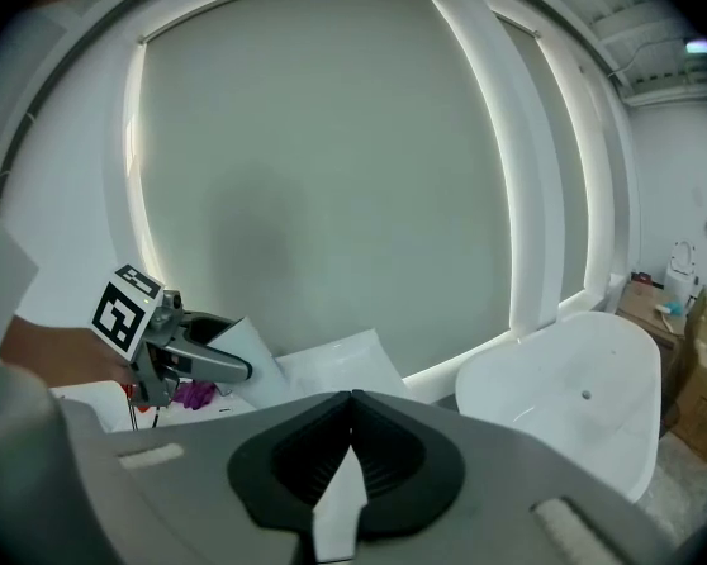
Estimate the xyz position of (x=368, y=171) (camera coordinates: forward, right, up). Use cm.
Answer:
(60.4, 4.9, 37.5)

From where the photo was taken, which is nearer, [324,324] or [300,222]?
[300,222]

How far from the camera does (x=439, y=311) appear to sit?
2.508 feet

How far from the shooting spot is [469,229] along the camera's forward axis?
2.329 ft

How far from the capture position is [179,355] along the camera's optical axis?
142mm

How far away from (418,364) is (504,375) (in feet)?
1.23

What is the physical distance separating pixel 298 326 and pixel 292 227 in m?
0.35

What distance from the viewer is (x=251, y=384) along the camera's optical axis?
0.19 meters

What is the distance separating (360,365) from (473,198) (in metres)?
0.77

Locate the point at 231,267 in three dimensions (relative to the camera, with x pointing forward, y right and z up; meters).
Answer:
(0.599, -0.422, 0.055)

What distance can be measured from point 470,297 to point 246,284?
91.4 centimetres

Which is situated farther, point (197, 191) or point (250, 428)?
point (197, 191)

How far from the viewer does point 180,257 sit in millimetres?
559

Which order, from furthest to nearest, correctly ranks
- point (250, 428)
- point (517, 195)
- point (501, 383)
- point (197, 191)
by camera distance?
point (517, 195)
point (501, 383)
point (197, 191)
point (250, 428)

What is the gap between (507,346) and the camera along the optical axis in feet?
2.10

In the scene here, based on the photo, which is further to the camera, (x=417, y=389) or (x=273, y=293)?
(x=417, y=389)

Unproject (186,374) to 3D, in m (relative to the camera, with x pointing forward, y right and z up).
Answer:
(0.146, -0.171, -0.091)

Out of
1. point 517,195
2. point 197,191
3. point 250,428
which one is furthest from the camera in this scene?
point 517,195

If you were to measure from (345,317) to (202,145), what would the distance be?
81.9cm

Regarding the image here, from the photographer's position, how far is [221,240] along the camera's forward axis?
574mm

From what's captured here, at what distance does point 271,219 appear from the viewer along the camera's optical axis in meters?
0.59

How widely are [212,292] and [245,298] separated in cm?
13.2

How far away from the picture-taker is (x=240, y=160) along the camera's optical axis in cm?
52.9
